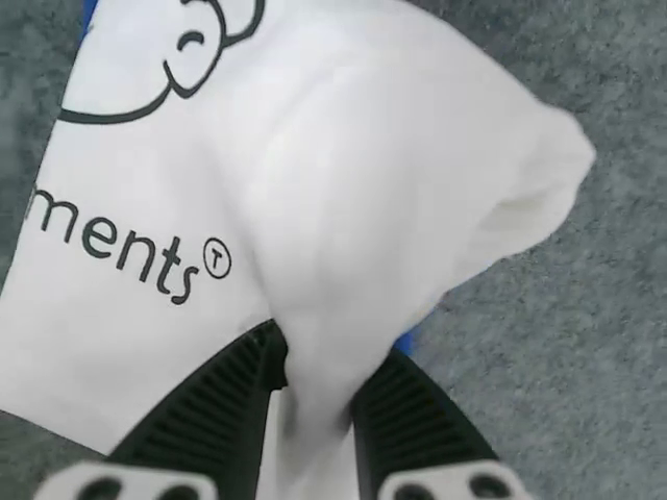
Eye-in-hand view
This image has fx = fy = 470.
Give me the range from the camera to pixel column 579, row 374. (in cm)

28.7 cm

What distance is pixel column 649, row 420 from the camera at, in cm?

31.2 cm

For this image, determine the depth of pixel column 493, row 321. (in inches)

10.3 in

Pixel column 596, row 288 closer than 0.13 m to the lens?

no

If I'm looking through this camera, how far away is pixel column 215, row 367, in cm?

10.5 cm

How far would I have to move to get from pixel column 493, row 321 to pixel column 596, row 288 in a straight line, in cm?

6.9 cm

